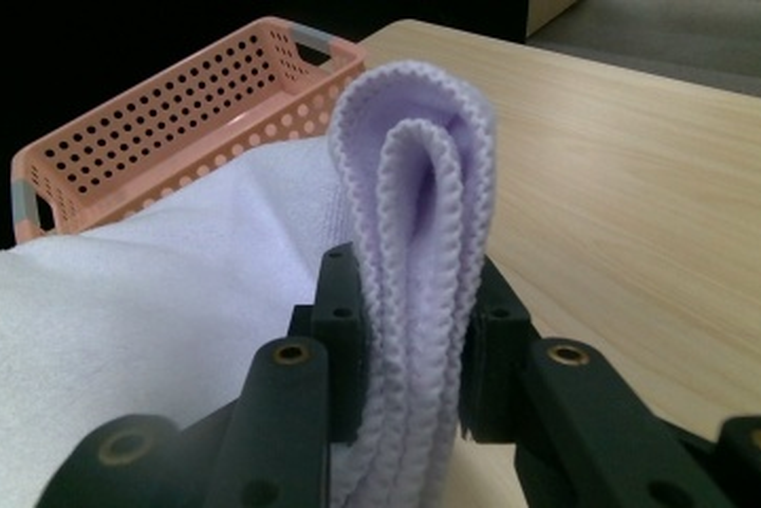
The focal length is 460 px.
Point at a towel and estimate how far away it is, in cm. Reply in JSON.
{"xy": [104, 322], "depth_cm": 11.1}
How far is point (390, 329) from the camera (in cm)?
8.3
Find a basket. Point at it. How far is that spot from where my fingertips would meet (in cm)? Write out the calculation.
Where the fingertips would meet: pixel (397, 280), depth ≈ 11.2 cm
Basket: pixel (244, 96), depth ≈ 52.9 cm
Forward = object depth - fingertip depth = 52.9 - 11.2 = 41.7 cm
Right of the fingertips ≈ -14.3 cm
Down from the fingertips ≈ -18.7 cm
Straight-line distance = sqrt(forward^2 + right^2 + down^2) = sqrt(41.7^2 + (-14.3)^2 + (-18.7)^2) = 47.9 cm
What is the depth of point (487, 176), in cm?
8.2
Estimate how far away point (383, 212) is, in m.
0.09
